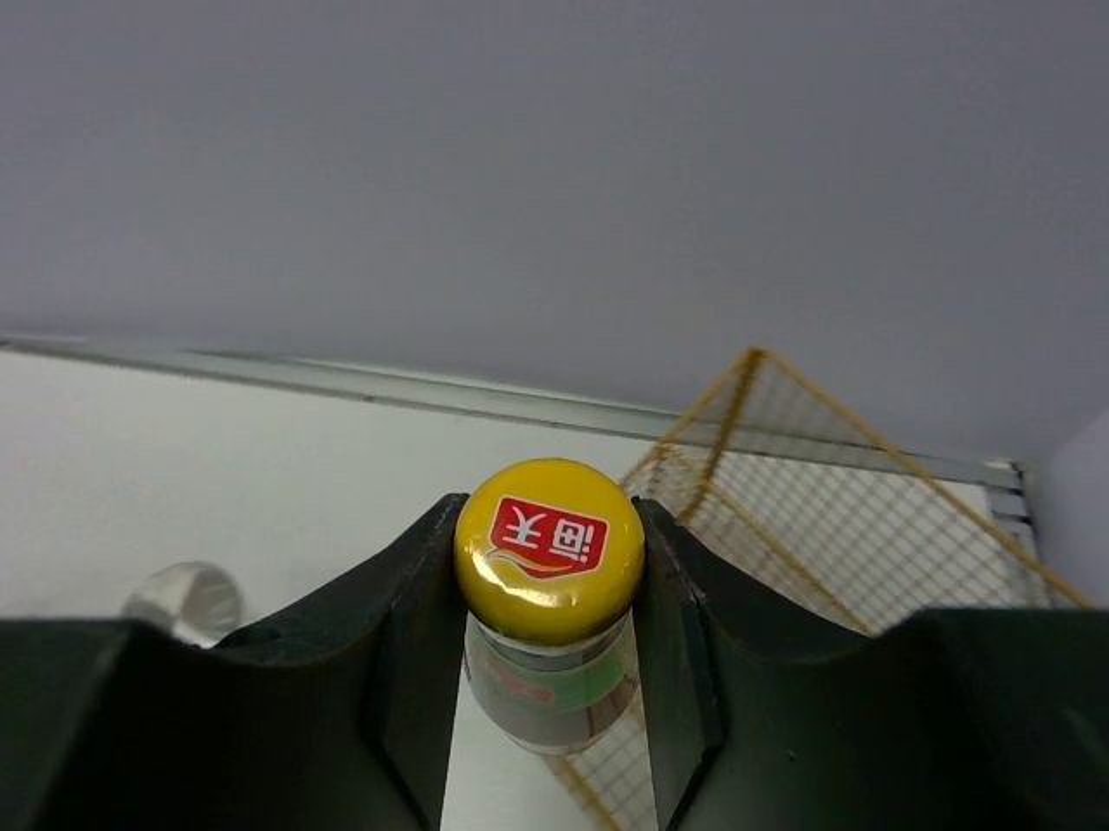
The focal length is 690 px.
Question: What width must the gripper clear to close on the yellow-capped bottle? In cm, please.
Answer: 2.6 cm or so.

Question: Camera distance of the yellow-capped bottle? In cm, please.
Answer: About 11.6 cm.

